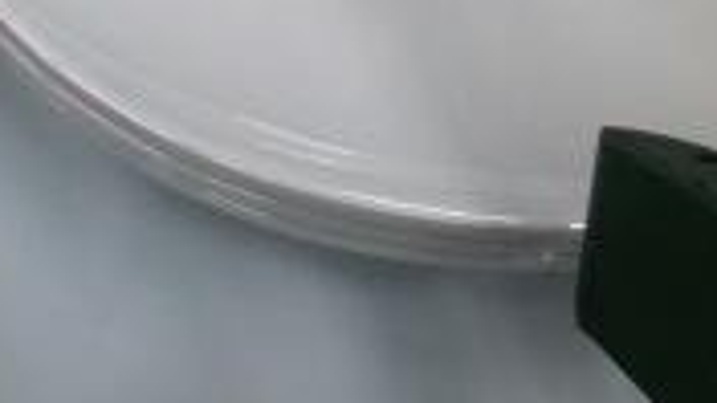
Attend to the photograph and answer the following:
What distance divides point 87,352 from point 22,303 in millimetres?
14

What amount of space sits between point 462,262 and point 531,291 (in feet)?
0.108

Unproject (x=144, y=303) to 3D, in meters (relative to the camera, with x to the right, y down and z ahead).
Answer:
(-0.034, 0.016, 0.139)

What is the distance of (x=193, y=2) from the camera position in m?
0.154

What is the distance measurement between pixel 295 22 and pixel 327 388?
0.063m

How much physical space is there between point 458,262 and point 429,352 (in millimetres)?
27

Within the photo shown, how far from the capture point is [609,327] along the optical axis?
101 mm

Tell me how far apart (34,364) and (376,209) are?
0.058 metres

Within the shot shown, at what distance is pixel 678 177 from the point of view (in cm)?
9.0

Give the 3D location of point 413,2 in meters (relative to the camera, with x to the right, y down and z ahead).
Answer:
(0.009, -0.036, 0.164)

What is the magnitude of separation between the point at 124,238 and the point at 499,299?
6.0cm

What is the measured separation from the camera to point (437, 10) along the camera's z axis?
162mm

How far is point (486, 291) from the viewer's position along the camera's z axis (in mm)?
147

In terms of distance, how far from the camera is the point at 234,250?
0.476 ft

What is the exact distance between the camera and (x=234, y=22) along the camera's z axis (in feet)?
0.502

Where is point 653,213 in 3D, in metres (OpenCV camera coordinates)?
(0.027, 0.001, 0.093)

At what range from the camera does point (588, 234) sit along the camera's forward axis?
0.103 metres

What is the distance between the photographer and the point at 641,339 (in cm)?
9.7
